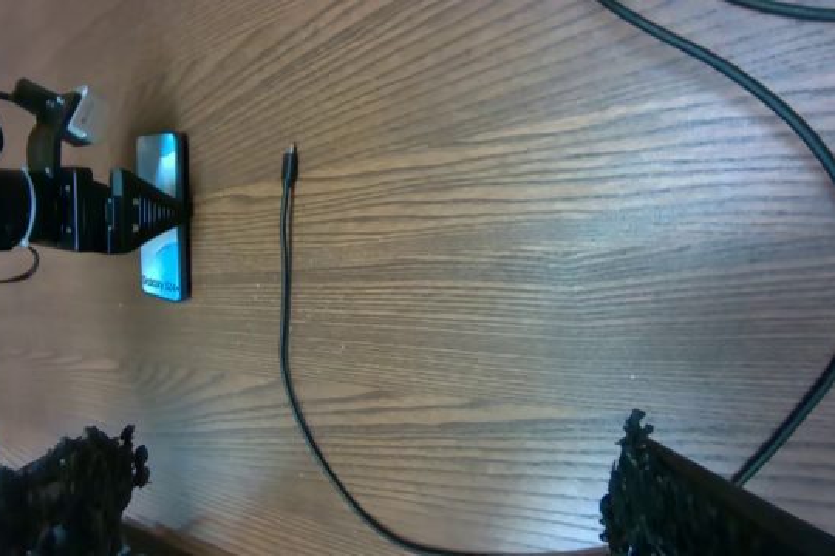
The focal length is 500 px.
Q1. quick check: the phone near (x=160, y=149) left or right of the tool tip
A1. I'm going with left.

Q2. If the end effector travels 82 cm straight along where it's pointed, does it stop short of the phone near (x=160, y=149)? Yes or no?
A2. No

